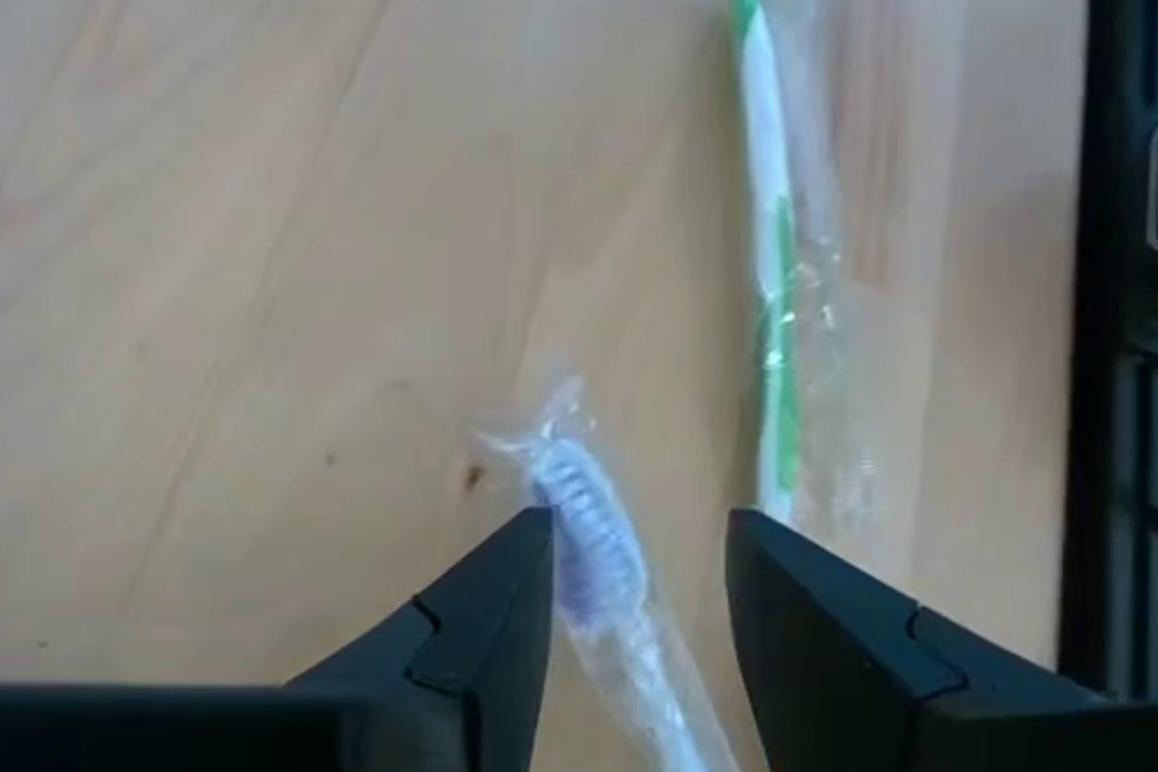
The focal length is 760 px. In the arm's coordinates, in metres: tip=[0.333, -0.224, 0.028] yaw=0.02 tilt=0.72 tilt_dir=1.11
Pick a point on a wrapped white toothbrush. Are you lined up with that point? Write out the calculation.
Wrapped white toothbrush: at (598, 594)
Where the gripper would land if lowered straight down: (574, 555)
Gap right in the picture: about 0.005 m
Gap up in the picture: about -0.006 m
Picture right, in the arm's axes = (cos(yaw), sin(yaw)) = (cos(0.02), sin(0.02)) = (1.000, 0.020)
Picture up, in the arm's axes = (-sin(yaw), cos(yaw)) = (-0.020, 1.000)
Move = gap right * picture right + gap up * picture up = 0.005 * (1.000, 0.020) + (-0.006) * (-0.020, 1.000) = (0.005, -0.006) m
Goal = tip + move = (0.333, -0.224) + (0.005, -0.006) = (0.338, -0.230) m
Distance to move = sqrt(0.005^2 + (-0.006)^2) = 0.008 m
Lined up (within 0.02 m)? 0.008 < 0.02, so yes
